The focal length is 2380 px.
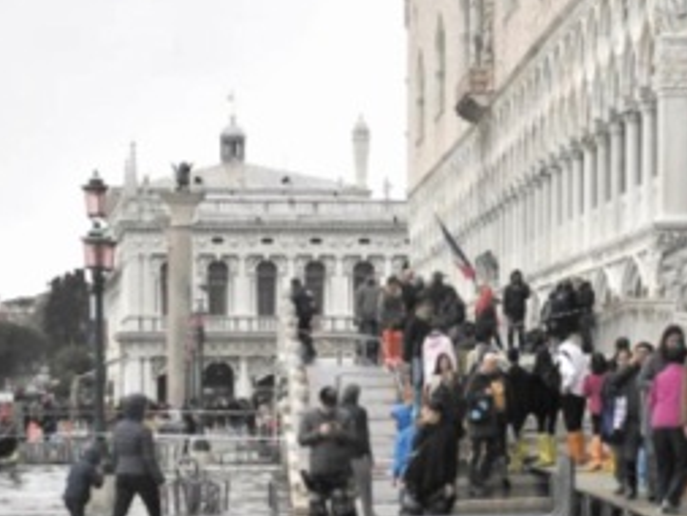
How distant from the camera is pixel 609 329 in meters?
43.1

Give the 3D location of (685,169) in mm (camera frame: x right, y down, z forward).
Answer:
(5954, -1536, 41396)

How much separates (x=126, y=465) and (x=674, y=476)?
5.57m

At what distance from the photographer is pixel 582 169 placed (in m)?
51.5

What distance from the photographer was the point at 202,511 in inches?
1296

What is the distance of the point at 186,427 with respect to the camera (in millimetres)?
66202

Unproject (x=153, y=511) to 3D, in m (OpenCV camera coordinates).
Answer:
(-1.81, 2.41, 22.57)

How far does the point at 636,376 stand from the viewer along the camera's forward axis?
895 inches

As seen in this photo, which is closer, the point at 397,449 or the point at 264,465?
the point at 397,449

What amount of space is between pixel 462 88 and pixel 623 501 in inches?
1944

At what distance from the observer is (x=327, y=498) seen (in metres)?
24.2

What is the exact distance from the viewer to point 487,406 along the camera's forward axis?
83.3 ft

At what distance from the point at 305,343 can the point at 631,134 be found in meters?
8.82

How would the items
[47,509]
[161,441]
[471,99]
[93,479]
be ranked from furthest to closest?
[471,99] → [161,441] → [47,509] → [93,479]

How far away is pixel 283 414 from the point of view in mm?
41025

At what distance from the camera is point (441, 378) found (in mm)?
24325

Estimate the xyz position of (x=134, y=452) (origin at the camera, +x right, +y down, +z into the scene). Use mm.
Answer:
(-1966, 1825, 22330)

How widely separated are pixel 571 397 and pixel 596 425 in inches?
55.6

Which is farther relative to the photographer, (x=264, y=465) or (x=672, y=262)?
(x=264, y=465)

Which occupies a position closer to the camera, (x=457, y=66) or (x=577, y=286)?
(x=577, y=286)

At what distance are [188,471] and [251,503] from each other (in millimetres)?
1678

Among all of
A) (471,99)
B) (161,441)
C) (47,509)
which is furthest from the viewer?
(471,99)

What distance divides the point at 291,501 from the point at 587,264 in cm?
1950
